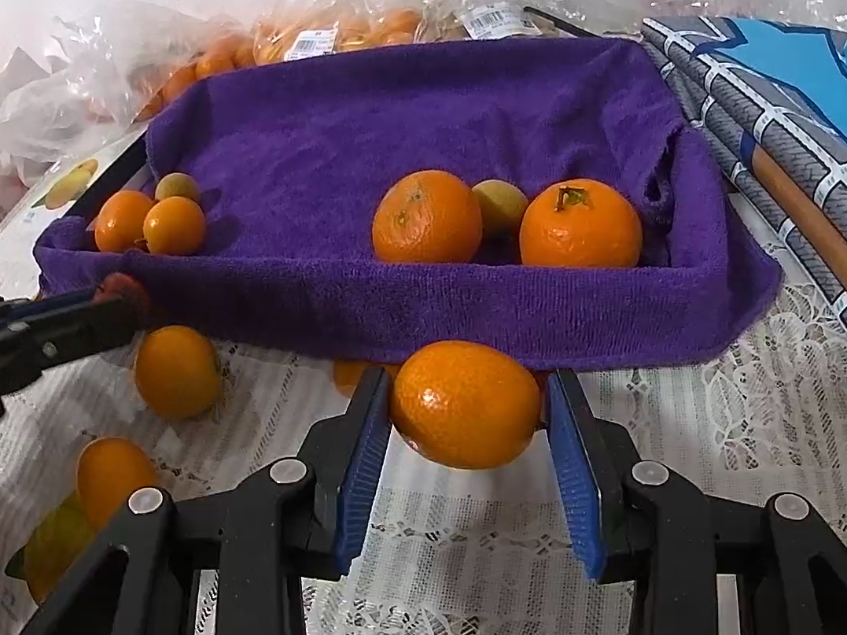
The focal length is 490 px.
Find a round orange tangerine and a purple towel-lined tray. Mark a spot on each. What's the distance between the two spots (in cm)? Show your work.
Round orange tangerine: at (465, 403), depth ~ 10.4 cm
Purple towel-lined tray: at (461, 304), depth ~ 14.3 cm
Gap across the image ~ 1.8 cm
Depth gap = 14.3 - 10.4 = 3.9 cm
Distance = sqrt(gap across the image**2 + depth gap**2) = sqrt(1.8**2 + 3.9**2) = 4.3 cm
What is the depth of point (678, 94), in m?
0.243
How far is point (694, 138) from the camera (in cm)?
17.7
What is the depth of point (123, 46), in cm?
29.3
